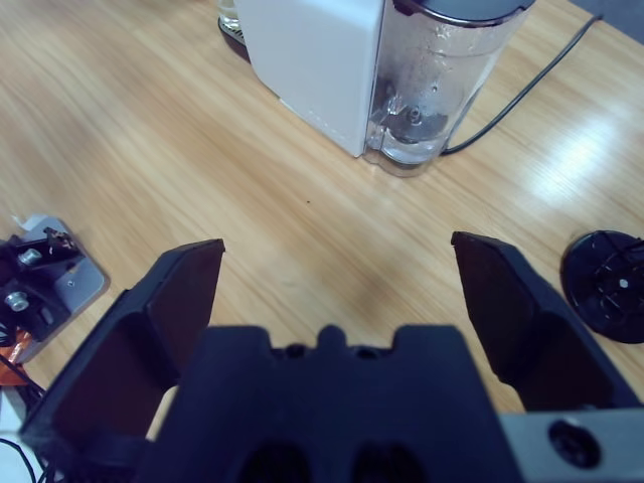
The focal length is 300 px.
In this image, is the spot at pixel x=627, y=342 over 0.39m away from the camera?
No.

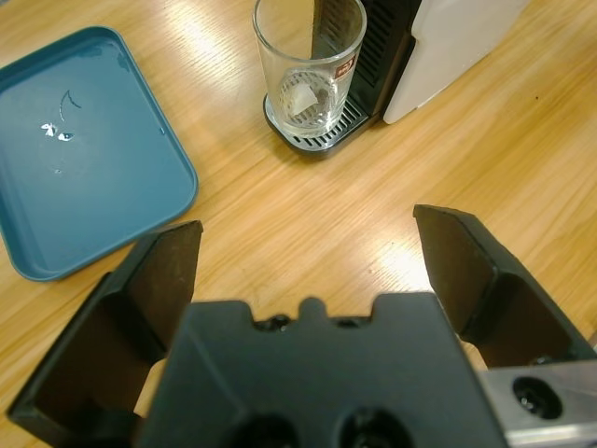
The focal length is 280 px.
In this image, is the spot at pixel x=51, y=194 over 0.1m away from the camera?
Yes.

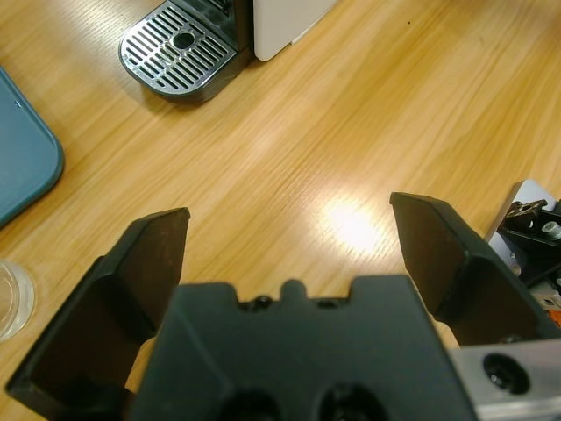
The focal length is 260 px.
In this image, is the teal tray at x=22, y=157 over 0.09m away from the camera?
Yes.

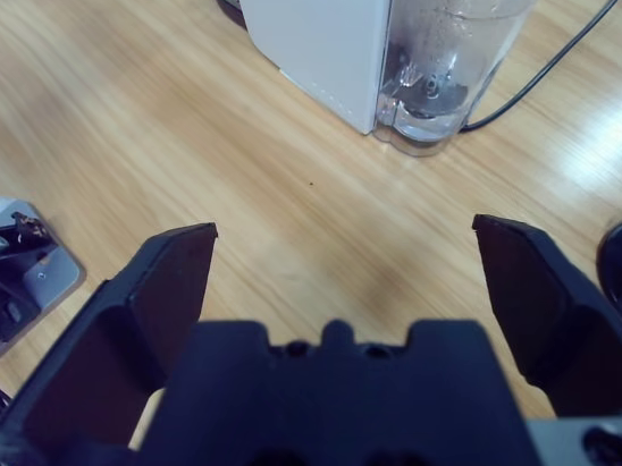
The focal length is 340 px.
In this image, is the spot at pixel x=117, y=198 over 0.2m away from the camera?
Yes.

